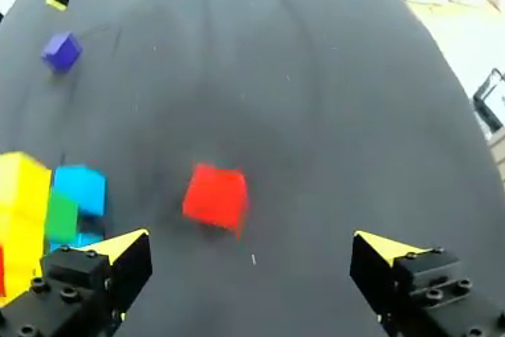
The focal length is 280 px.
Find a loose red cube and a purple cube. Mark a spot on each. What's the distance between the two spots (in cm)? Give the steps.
Loose red cube: pixel (215, 197), depth ≈ 15.9 cm
Purple cube: pixel (58, 49), depth ≈ 24.0 cm
Gap in the image plane ≈ 22.5 cm
Depth gap = 24.0 - 15.9 = 8.1 cm
Distance = √(gap in the image plane² + depth gap²) = √(22.5² + 8.1²) = 23.9 cm
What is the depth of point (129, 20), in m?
0.29
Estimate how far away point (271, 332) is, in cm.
14.5
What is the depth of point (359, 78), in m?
0.23
